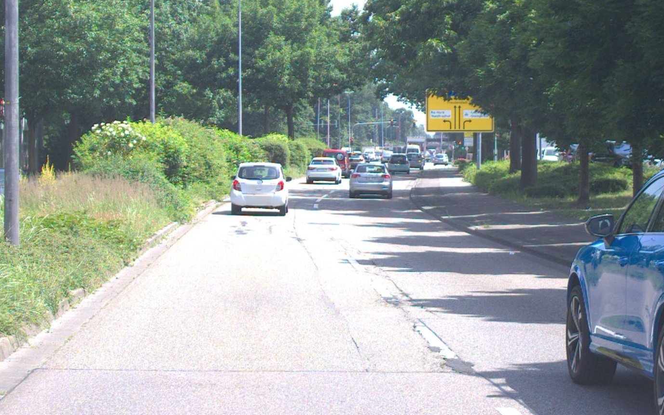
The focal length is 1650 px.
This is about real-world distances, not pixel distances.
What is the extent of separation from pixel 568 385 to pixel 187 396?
2.96 m

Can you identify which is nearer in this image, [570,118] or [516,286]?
[516,286]

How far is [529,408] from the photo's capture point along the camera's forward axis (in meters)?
10.8

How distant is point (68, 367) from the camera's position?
12.7 metres

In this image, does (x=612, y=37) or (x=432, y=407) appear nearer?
(x=432, y=407)

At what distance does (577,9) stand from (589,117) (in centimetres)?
1349

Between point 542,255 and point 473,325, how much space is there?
14.1 meters

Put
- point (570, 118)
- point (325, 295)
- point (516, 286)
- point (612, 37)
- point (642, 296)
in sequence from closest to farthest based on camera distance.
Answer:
point (642, 296) < point (325, 295) < point (516, 286) < point (612, 37) < point (570, 118)

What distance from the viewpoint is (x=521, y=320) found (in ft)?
58.0

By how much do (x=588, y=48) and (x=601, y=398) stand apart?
18.3 m

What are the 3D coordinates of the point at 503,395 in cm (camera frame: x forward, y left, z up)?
(1144, -118, -129)

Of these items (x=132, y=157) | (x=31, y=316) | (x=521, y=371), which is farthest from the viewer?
(x=132, y=157)

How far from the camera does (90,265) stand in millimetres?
20165

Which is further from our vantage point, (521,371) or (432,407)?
(521,371)

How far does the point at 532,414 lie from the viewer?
1051 centimetres

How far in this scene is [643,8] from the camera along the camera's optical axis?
28.3 metres

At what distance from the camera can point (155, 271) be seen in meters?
23.7

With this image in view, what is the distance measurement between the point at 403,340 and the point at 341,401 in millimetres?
4220

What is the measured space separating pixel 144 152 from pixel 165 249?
14.7 meters

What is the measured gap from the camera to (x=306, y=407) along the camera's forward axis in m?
10.6

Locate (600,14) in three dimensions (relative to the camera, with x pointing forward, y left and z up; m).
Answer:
(28.24, -4.58, 3.26)

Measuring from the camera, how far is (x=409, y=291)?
70.2 ft

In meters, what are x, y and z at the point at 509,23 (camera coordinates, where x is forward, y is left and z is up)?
(51.97, -5.58, 5.73)
